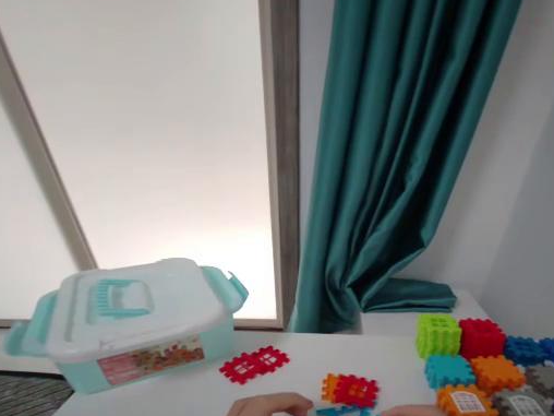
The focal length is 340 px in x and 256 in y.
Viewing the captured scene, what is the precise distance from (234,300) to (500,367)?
370 millimetres

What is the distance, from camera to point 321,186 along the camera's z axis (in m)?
0.883

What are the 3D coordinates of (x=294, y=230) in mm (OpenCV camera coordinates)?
(58, 98, 1122)

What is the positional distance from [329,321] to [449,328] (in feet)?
2.748

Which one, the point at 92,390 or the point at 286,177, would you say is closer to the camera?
the point at 92,390

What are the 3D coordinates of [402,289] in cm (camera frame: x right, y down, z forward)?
(40.2, 34.5, 101.5)

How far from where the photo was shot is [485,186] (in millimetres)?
1026

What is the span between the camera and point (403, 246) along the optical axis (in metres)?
0.998

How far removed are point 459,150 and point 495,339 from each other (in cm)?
59.6

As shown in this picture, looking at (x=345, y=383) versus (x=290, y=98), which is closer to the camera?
(x=345, y=383)

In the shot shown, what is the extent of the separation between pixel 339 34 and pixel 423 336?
0.776 meters

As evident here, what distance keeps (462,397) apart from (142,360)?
0.394 meters

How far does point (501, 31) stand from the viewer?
0.700 metres

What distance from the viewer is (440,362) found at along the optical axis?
1.284 feet

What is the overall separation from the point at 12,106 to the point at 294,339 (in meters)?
1.174

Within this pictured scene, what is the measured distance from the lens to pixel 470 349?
406 millimetres

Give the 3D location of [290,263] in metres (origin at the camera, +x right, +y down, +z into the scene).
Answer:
(0.047, 0.253, 1.160)

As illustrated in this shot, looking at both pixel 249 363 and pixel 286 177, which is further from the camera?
pixel 286 177

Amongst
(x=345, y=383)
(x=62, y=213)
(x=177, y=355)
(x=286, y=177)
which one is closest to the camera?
(x=345, y=383)

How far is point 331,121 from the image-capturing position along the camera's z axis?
83.1 cm

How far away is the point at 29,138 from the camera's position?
1.195 m

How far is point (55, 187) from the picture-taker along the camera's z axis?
1274 mm

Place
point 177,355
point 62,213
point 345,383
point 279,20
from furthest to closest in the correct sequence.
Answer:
1. point 62,213
2. point 279,20
3. point 177,355
4. point 345,383
